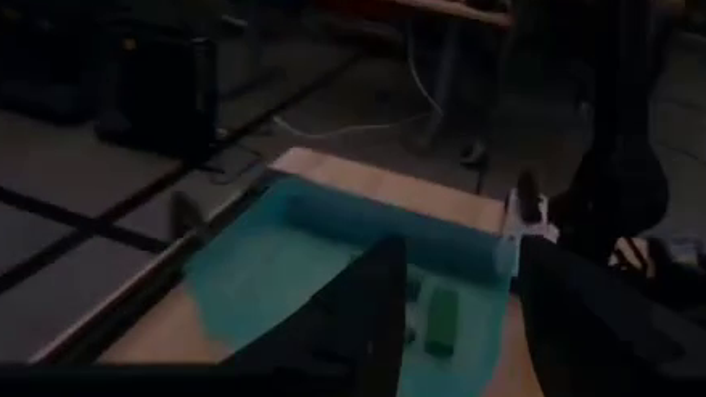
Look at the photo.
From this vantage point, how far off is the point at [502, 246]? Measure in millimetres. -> ~509 millimetres
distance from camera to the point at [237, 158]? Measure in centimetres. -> ~248 centimetres
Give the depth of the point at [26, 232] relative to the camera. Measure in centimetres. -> ~190 centimetres
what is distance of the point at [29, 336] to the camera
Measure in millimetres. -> ~1531 millimetres
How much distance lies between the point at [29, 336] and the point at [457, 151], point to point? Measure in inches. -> ~78 inches
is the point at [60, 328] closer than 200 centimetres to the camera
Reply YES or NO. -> YES
